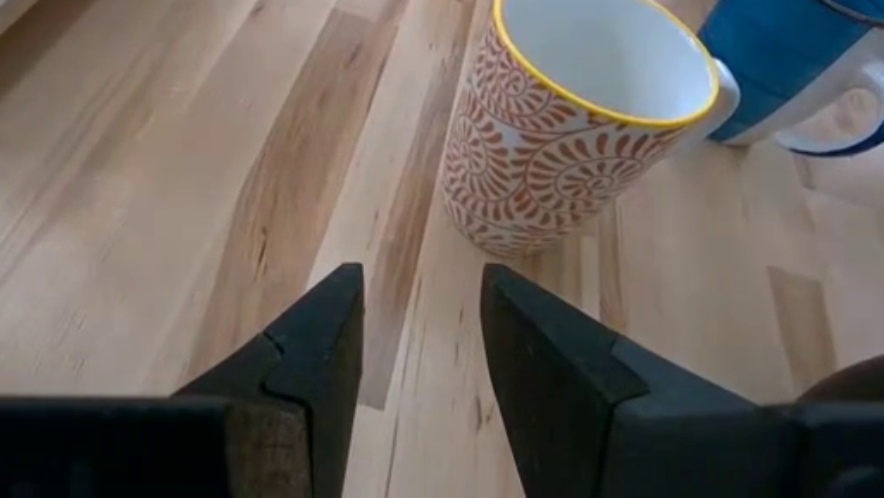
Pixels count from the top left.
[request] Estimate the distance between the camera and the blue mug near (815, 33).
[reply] 27.1cm
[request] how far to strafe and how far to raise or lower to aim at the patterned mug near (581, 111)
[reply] Right: 5.5cm, then up: 1.9cm
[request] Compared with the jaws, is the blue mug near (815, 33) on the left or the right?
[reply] Right
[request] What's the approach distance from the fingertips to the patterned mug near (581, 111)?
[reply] 8.1cm
